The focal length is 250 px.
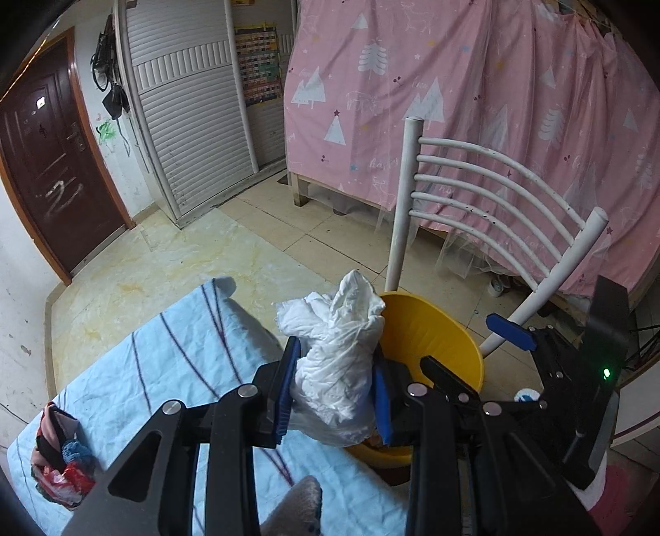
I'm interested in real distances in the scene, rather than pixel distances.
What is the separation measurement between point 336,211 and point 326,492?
5.164ft

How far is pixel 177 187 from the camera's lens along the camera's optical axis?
4.584ft

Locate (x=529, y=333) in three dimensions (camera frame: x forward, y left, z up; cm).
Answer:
(17.8, -18.3, -4.9)

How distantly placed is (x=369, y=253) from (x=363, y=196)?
0.309 metres

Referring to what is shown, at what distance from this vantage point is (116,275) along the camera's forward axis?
133.2cm

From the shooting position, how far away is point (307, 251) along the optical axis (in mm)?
1375

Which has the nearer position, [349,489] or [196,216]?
[349,489]

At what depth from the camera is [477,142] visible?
81.2cm

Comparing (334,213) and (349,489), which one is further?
(334,213)

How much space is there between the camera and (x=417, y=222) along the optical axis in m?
1.095

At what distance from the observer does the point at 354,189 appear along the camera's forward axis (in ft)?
4.067

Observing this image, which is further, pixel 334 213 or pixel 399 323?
pixel 334 213

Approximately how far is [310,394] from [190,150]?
1.794 m

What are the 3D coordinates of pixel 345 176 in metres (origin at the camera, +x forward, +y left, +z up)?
(1.223, -0.072, 0.537)

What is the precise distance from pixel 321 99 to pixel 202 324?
1244 mm

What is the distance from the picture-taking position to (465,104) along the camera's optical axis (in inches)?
27.76

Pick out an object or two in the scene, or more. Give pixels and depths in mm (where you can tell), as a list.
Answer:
- white slatted chair (474, 198)
- table (173, 355): 193 mm
- yellow bin (429, 330): 375 mm

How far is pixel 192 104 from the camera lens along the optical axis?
1.134m
